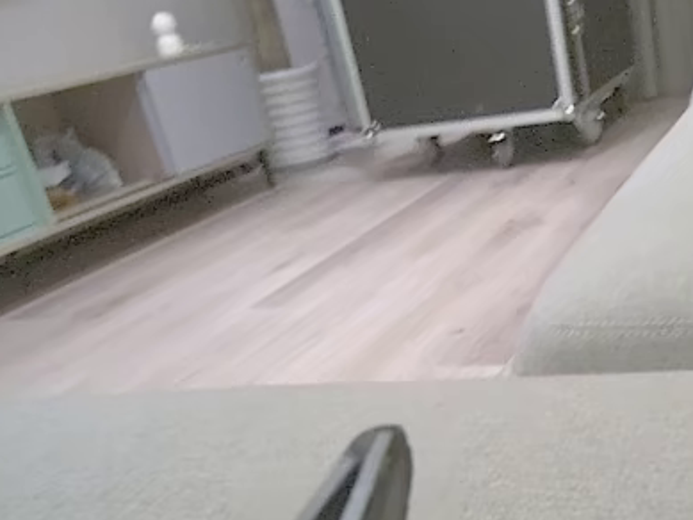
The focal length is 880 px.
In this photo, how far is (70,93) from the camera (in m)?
2.98

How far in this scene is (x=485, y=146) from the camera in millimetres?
3172

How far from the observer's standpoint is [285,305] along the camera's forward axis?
1977 millimetres

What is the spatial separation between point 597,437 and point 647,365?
0.24 metres

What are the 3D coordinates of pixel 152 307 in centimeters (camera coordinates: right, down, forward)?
(-43.0, 11.6, 219.2)

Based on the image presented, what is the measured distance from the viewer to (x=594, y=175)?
96.78 inches

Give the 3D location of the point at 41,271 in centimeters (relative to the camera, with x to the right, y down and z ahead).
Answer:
(-84.7, 4.8, 282.9)

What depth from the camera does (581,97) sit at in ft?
8.76

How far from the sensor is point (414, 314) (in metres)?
1.71

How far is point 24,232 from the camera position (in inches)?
97.45

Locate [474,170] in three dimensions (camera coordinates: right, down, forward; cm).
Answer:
(40.8, -28.9, 285.4)

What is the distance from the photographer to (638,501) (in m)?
0.30

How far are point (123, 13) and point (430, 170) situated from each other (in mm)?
1133

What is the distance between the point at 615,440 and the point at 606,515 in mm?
61

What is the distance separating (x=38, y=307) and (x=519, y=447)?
221.4 cm

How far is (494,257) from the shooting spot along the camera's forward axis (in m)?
1.95
